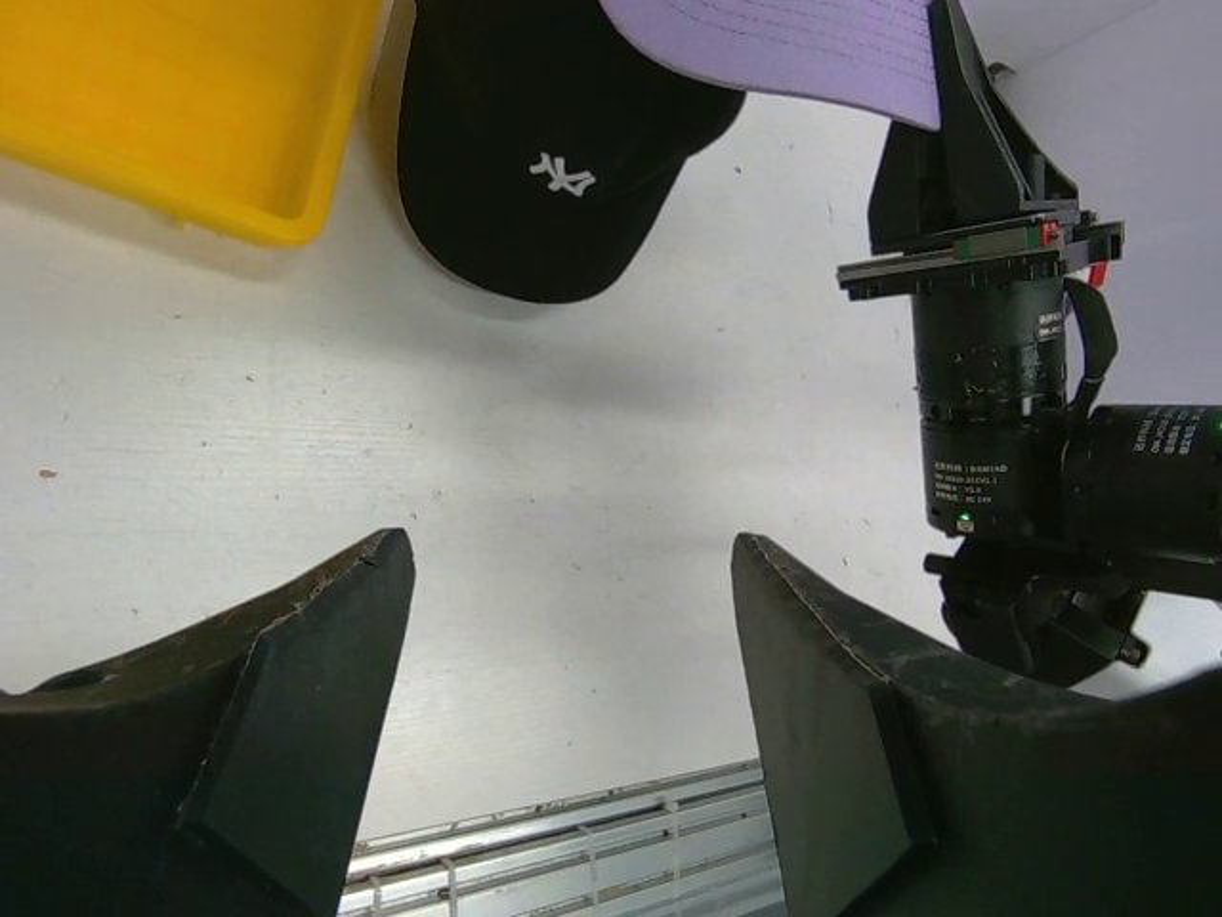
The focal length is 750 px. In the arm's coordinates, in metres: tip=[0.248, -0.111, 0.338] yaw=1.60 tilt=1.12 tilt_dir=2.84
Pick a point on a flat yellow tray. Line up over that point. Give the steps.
Flat yellow tray: at (172, 115)
Going straight down, the gripper lands at: (268, 561)
Gap right in the picture: about -0.065 m
Gap up in the picture: about 0.241 m
Picture right, in the arm's axes = (cos(yaw), sin(yaw)) = (cos(1.60), sin(1.60)) = (-0.029, 1.000)
Picture up, in the arm's axes = (-sin(yaw), cos(yaw)) = (-1.000, -0.029)
Move = gap right * picture right + gap up * picture up = -0.065 * (-0.029, 1.000) + 0.241 * (-1.000, -0.029) = (-0.239, -0.072) m
Target = tip + move = (0.248, -0.111) + (-0.239, -0.072) = (0.009, -0.183) m
Distance to move = sqrt((-0.239)^2 + (-0.072)^2) = 0.250 m
Lined up already (within 0.02 m)? 0.250 >= 0.02, so no
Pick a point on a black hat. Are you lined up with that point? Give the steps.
Black hat: at (545, 163)
Going straight down, the gripper lands at: (268, 561)
Gap right in the picture: about 0.094 m
Gap up in the picture: about 0.198 m
Picture right, in the arm's axes = (cos(yaw), sin(yaw)) = (cos(1.60), sin(1.60)) = (-0.029, 1.000)
Picture up, in the arm's axes = (-sin(yaw), cos(yaw)) = (-1.000, -0.029)
Move = gap right * picture right + gap up * picture up = 0.094 * (-0.029, 1.000) + 0.198 * (-1.000, -0.029) = (-0.201, 0.088) m
Target = tip + move = (0.248, -0.111) + (-0.201, 0.088) = (0.047, -0.023) m
Distance to move = sqrt((-0.201)^2 + 0.088^2) = 0.219 m
Lined up (within 0.02 m)? 0.219 >= 0.02, so no
